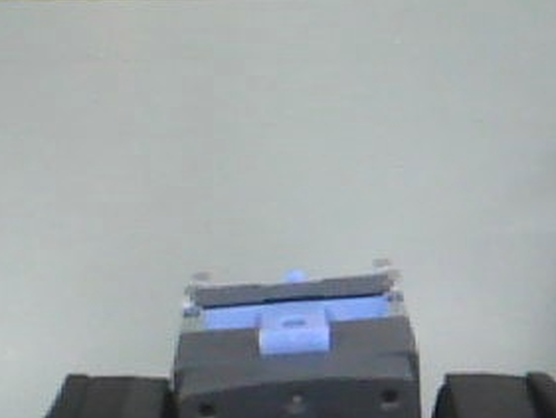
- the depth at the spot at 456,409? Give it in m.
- 0.11m
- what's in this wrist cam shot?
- It shows a black and blue mechanism, likely the gripper, at the bottom edge with dark parts on either side, against an otherwise empty plain grey surface.
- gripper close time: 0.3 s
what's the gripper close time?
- The gripper close time is 0.3 s.
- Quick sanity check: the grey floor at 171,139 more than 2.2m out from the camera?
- no
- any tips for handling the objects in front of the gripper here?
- There's nothing on the grey surface to pick up, so no handling is needed.
